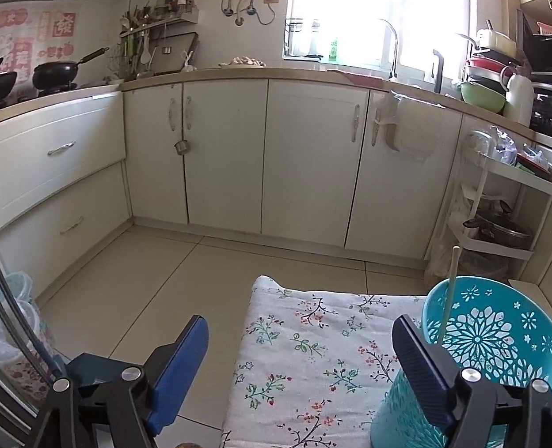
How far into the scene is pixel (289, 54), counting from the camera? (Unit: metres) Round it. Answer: I'd say 1.34 m.
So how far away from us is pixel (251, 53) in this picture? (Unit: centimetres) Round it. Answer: Pixel (251, 53) sits about 133 cm away.
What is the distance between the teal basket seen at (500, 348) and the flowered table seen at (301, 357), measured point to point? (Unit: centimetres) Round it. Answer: 21 cm
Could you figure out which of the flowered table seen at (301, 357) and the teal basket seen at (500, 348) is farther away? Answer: My answer is the flowered table.
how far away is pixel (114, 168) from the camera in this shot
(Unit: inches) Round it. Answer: It's 45 in away.
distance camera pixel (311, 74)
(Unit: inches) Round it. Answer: Its depth is about 34 in.
